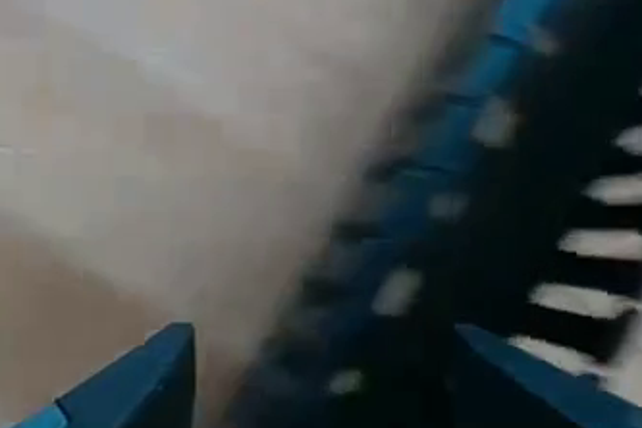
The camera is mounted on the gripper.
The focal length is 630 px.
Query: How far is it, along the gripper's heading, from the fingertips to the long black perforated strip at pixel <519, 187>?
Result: About 4.2 cm.
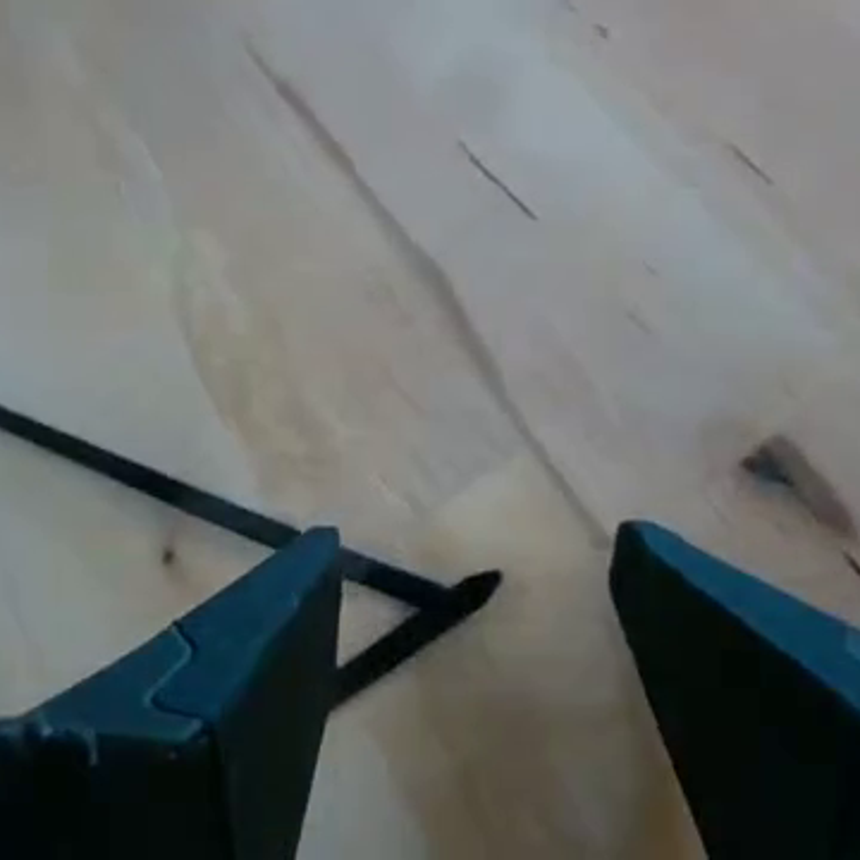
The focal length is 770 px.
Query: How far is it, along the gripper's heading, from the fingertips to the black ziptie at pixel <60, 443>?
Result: About 4.6 cm.
